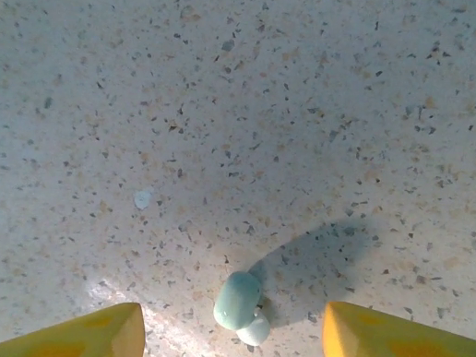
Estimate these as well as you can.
How far should the hand move laterally to line up with the loose earbud at (240,305) (mm)? Use signs: + is left.
-3

how far do the fingers have to go forward to get to the loose earbud at (240,305)
Report lengths in mm.
30

